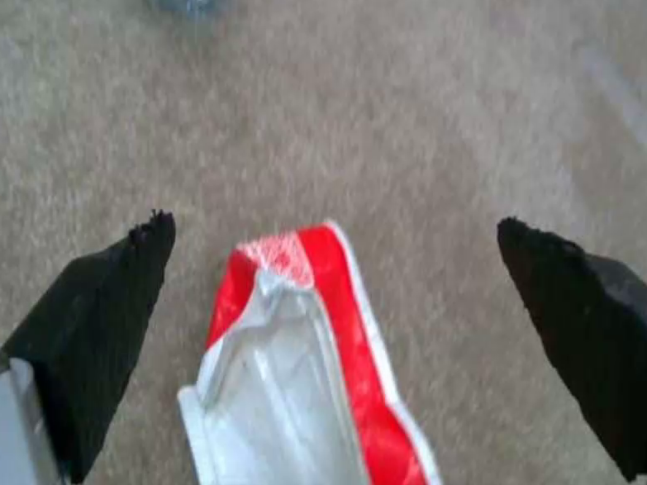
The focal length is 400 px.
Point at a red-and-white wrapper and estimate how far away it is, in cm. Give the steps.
Location: (293, 405)
Opposite edges: (180, 406), (387, 353)
Span in the image = √((387 − 180)² + (406 − 353)²) = 214 px
Actual span ≈ 10.3 cm
Depth = focal length × actual span / span in the image = 400 × 10.3 / 214 = 19.3 cm
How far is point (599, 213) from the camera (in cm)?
36.3
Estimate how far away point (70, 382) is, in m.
0.072
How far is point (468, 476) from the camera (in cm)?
22.0
